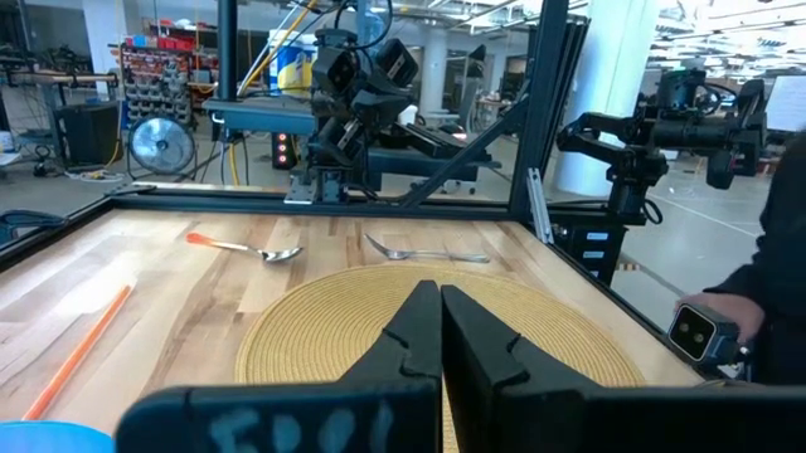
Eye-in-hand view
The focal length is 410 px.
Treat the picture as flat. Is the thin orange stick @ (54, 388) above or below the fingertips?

below

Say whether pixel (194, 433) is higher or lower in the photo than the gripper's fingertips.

lower

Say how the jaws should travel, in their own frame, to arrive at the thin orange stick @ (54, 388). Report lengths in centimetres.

left 23.1 centimetres, then down 12.4 centimetres, then forward 10.6 centimetres

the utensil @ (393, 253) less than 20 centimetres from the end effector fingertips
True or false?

false

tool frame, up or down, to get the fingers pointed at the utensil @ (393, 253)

down

